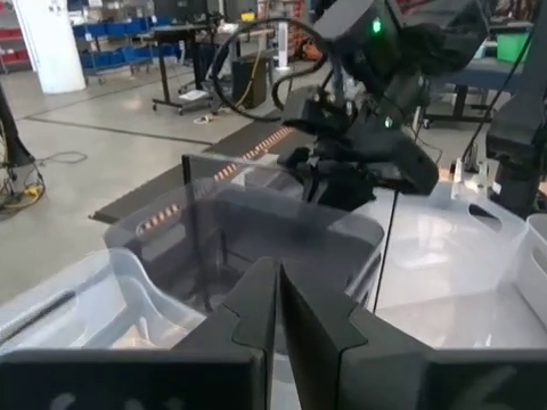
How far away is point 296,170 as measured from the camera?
1.213 ft

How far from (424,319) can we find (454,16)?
0.30 m

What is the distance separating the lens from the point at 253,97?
4.35 m

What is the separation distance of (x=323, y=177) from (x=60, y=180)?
2.96 metres

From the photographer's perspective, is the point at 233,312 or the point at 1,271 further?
the point at 1,271

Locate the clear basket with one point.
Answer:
[81,308]

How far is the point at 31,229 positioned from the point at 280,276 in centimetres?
253.7

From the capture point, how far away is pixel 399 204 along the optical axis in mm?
635

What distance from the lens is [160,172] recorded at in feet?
9.30

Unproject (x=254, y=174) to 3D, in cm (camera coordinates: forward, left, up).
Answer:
(39.0, 2.1, 3.2)

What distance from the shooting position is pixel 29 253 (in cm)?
192.9

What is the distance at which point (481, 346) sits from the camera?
1.239ft

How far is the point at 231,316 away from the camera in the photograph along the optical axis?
0.07 meters

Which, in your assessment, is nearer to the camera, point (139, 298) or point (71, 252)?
point (139, 298)

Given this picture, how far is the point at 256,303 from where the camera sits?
0.07 metres

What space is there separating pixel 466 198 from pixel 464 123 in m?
3.35

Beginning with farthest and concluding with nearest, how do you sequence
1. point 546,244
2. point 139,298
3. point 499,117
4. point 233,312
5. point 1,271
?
1. point 1,271
2. point 499,117
3. point 546,244
4. point 139,298
5. point 233,312

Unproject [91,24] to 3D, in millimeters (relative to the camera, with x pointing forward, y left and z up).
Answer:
(4799, 2466, 2449)
